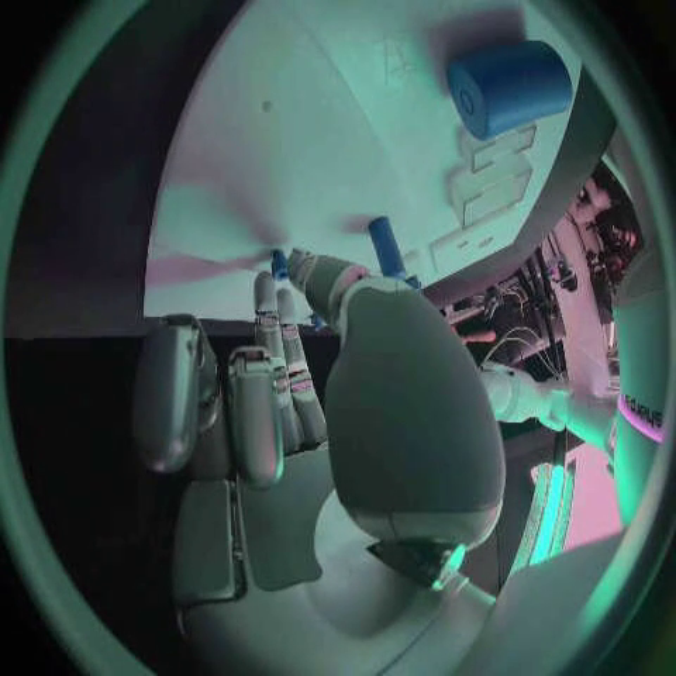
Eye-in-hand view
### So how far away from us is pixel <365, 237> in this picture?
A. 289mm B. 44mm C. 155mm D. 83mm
C.

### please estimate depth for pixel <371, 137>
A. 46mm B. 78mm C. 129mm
B.

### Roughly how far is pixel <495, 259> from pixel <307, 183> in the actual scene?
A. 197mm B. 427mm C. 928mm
B.

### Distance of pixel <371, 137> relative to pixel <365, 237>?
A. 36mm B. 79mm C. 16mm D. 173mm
B.

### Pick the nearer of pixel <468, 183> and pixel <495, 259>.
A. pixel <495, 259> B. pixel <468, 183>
B.

